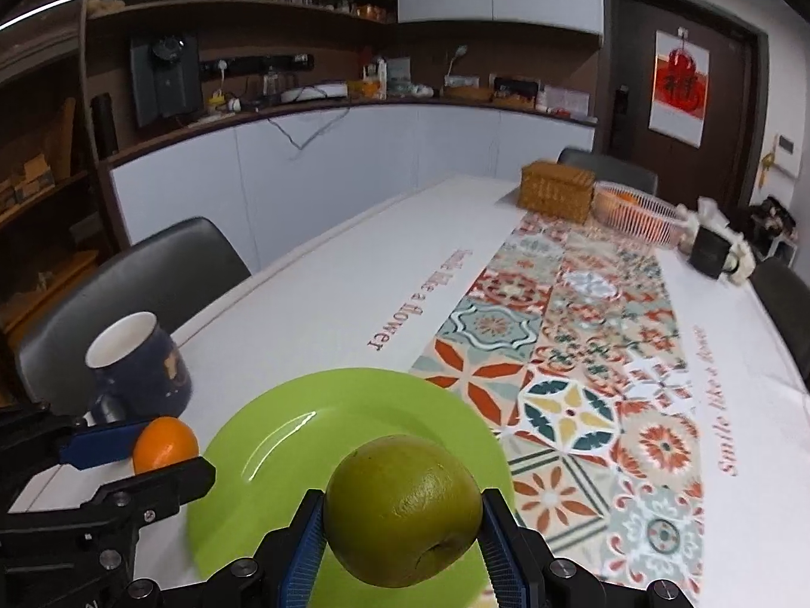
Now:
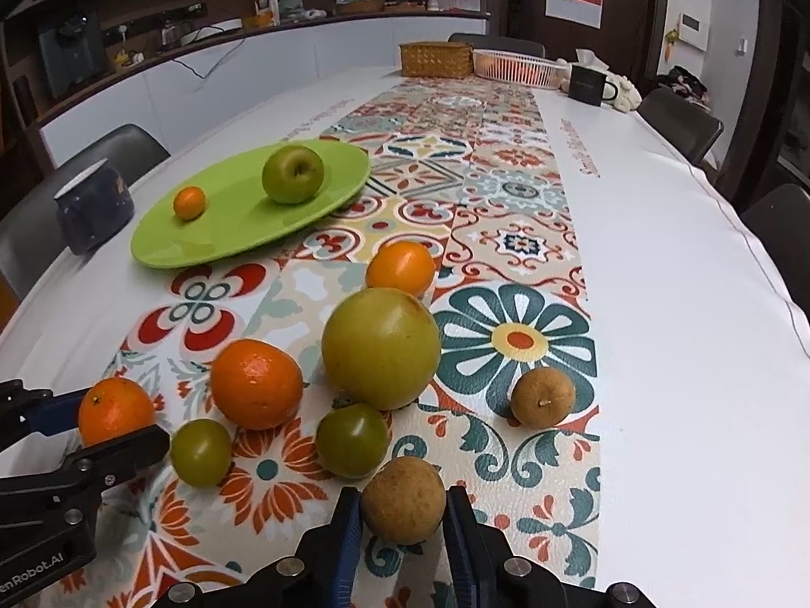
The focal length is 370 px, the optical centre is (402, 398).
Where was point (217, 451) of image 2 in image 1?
out of view
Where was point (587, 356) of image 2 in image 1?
out of view
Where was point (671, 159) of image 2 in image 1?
[790, 388]
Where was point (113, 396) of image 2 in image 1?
moved
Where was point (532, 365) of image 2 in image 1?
out of view
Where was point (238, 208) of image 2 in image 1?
hidden
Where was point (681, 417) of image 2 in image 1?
out of view
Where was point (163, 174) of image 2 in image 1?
[233, 320]
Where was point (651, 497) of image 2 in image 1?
out of view
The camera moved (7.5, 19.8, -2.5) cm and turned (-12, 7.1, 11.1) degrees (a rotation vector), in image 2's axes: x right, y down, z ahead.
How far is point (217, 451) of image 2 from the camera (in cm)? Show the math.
Match in image 1: out of view, so can't triangulate
Estimated depth ≈ 13.4 cm
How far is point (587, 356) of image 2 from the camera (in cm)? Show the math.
Match in image 1: out of view, so can't triangulate
Estimated depth ≈ 17.4 cm
